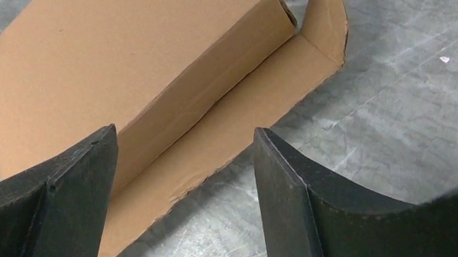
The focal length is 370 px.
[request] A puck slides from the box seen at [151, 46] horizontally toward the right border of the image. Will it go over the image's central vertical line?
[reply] Yes
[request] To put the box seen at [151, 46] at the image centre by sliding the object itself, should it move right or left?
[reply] Right
